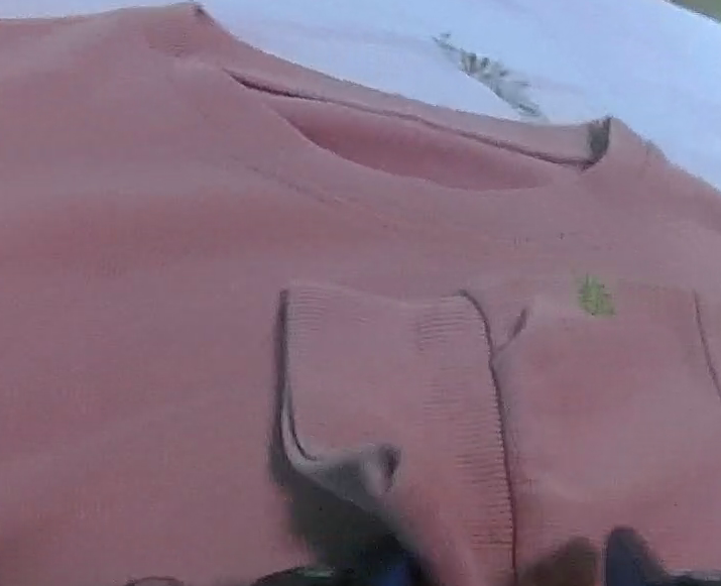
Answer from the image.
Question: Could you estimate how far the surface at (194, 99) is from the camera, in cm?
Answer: Roughly 22.1 cm from the viewpoint.

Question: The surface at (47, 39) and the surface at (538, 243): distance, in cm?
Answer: Close to 17.4 cm.

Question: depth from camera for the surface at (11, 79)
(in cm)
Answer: The camera is 20.2 cm from the surface at (11, 79).

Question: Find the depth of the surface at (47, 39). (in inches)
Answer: Somewhere near 8.6 in.

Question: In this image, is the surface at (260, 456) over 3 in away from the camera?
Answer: yes

